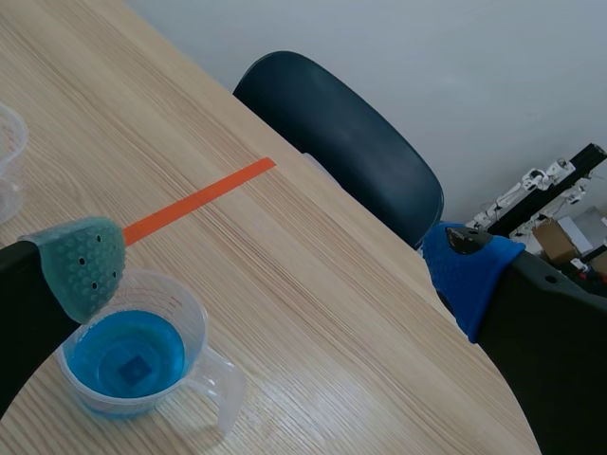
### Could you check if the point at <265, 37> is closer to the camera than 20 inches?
Nope.

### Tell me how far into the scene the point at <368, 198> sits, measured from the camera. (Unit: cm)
60.7 centimetres from the camera.

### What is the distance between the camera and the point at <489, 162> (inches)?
The depth is 59.9 inches.

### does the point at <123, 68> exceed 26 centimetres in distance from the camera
Yep.

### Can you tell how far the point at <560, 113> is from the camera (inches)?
Roughly 53.3 inches from the viewpoint.

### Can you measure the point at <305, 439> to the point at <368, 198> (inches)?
I get 14.8 inches.

